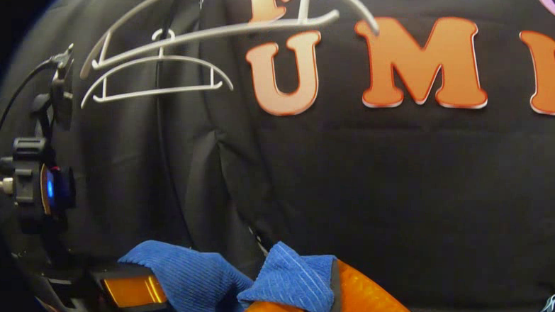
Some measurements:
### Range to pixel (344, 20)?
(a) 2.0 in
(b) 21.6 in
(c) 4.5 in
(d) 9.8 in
b

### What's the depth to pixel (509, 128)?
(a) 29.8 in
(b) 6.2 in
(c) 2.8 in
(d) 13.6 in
d

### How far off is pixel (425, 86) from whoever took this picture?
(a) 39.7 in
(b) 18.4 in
b

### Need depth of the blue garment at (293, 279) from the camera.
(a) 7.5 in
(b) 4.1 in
b

